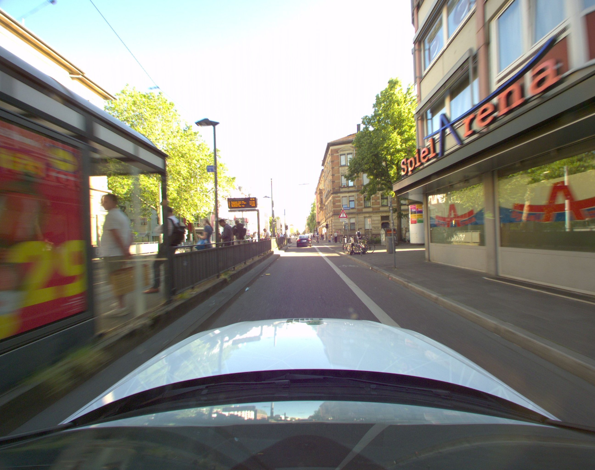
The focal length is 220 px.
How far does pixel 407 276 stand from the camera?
703 centimetres

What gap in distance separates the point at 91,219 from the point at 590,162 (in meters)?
7.95

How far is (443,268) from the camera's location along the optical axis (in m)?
7.94

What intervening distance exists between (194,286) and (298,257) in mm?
10763

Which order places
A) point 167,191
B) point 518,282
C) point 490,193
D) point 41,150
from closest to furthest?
point 41,150 < point 167,191 < point 518,282 < point 490,193

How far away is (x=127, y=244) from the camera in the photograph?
128 inches

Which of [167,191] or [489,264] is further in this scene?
[489,264]

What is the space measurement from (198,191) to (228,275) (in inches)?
1284

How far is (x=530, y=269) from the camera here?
537 cm

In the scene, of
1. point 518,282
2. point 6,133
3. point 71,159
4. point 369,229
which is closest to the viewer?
point 6,133

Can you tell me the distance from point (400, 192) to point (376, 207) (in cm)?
2821

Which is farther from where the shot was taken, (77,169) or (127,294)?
(127,294)

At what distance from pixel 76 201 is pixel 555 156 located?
29.1ft

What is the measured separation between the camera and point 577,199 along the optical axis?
14.5 ft

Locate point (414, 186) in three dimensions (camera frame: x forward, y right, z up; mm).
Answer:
(8727, 4425, 1843)

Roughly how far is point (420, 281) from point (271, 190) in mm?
16021

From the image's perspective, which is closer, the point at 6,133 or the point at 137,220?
the point at 6,133

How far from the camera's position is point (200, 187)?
32.1 metres

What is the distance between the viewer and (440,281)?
20.1 ft

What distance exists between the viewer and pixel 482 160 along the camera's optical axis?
18.0 feet

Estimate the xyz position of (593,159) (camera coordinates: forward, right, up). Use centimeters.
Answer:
(413, 541, 136)

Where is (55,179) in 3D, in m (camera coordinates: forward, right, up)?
(2.12, -2.34, 0.51)

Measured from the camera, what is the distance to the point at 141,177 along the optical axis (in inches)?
129
